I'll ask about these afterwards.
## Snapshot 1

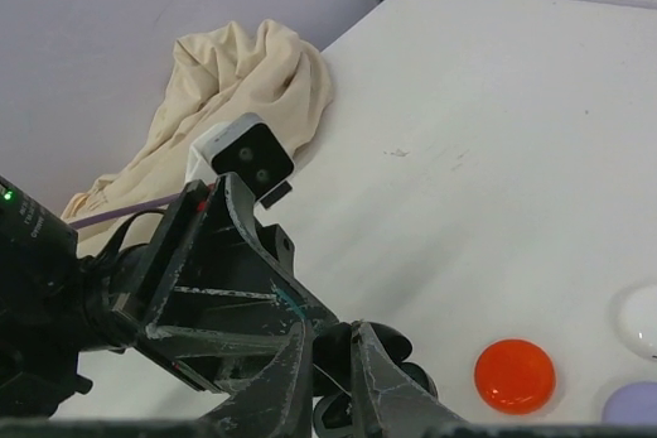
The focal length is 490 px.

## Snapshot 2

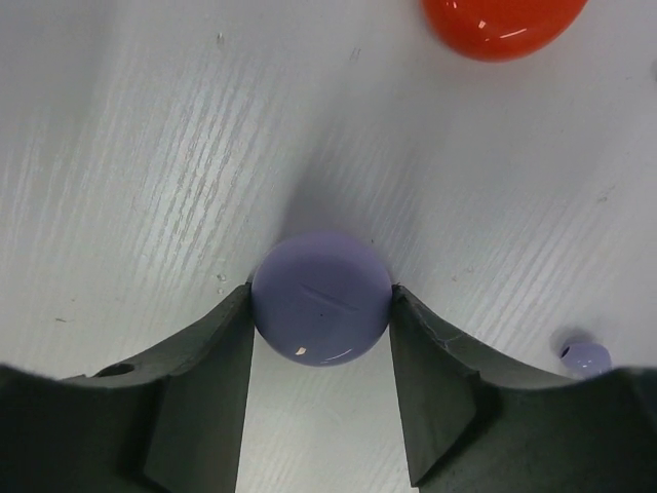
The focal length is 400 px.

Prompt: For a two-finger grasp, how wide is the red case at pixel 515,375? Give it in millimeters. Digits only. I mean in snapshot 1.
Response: 49

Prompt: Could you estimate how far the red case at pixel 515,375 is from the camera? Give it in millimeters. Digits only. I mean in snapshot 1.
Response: 304

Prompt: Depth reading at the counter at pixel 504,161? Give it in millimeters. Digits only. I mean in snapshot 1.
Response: 436

